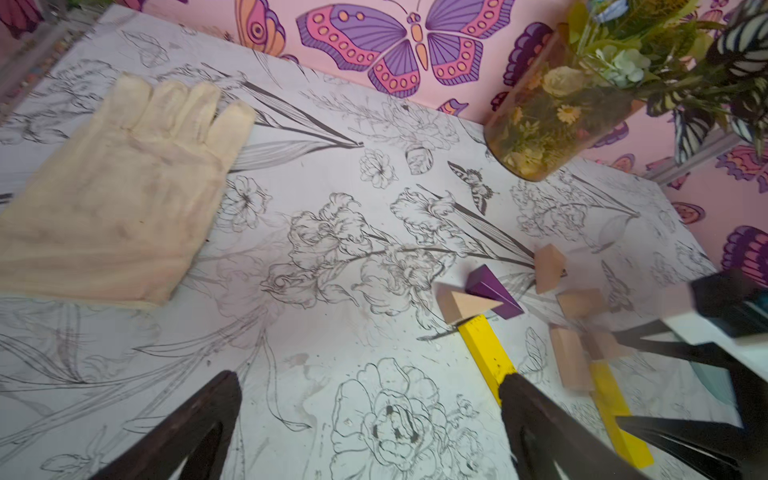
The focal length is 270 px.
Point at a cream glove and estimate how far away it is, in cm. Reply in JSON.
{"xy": [105, 225], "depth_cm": 22.0}
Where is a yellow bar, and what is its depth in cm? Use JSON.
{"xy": [494, 364], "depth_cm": 26.8}
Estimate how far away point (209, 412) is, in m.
0.079
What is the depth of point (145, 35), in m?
0.341
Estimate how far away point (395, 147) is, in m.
0.400
